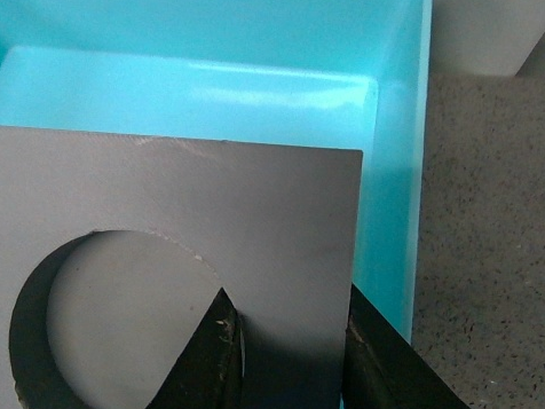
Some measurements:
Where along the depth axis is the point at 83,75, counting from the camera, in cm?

About 34.1 cm.

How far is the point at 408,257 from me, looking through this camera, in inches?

Looks like 7.1 in.

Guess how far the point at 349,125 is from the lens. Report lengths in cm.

About 31.2 cm from the camera.

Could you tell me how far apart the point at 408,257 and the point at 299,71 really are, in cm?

About 19.0 cm apart.

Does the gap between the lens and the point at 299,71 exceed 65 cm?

no

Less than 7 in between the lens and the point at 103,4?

no

